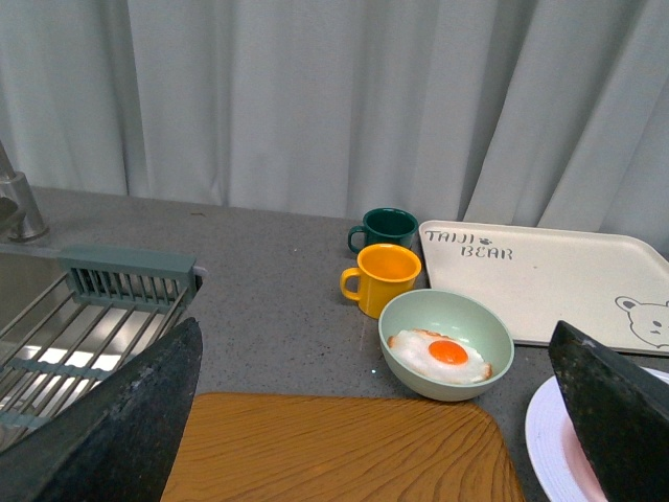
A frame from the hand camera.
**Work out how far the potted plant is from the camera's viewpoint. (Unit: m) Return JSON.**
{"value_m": null}

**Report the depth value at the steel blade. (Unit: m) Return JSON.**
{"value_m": null}

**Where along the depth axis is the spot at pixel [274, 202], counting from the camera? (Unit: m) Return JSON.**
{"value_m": 0.727}

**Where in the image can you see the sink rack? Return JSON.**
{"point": [127, 283]}

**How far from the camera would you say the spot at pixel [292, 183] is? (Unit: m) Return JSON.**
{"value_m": 0.702}

